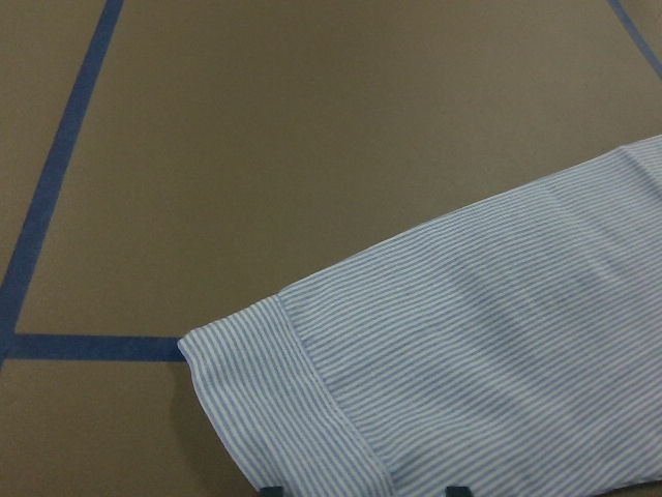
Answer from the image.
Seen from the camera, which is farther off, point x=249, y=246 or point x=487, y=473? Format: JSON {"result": "point x=249, y=246"}
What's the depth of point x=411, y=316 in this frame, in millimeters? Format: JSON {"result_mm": 211}
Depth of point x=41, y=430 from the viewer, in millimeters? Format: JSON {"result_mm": 163}
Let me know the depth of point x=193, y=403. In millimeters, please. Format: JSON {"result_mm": 177}
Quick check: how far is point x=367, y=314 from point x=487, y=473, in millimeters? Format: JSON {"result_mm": 75}
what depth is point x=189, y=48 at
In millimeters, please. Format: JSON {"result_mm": 285}
